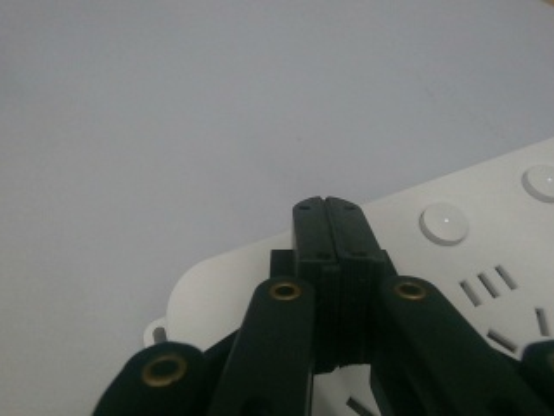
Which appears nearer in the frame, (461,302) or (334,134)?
(461,302)

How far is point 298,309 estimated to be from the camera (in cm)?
6.5

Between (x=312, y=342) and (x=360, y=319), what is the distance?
19 mm

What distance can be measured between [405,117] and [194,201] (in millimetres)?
115

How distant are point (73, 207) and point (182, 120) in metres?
0.07

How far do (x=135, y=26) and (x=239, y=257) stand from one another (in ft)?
0.66

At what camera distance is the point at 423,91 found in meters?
0.20

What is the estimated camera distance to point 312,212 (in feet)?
0.31

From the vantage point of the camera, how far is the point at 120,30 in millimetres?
240

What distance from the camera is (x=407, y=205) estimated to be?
0.12 m

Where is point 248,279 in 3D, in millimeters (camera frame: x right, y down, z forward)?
(-8, 21, 108)

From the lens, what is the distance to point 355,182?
16.9cm

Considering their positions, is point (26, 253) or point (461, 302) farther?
point (26, 253)

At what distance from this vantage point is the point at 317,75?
0.21m

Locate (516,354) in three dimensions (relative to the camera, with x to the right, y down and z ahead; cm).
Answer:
(6.0, 3.7, 9.3)

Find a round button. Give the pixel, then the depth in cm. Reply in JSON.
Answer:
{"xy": [444, 222], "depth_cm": 11.7}

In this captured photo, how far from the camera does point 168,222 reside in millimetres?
158

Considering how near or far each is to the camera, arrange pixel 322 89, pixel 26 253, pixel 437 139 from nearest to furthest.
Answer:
pixel 26 253 → pixel 437 139 → pixel 322 89

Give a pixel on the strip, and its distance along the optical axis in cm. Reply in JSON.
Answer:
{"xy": [539, 252], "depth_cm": 11.4}
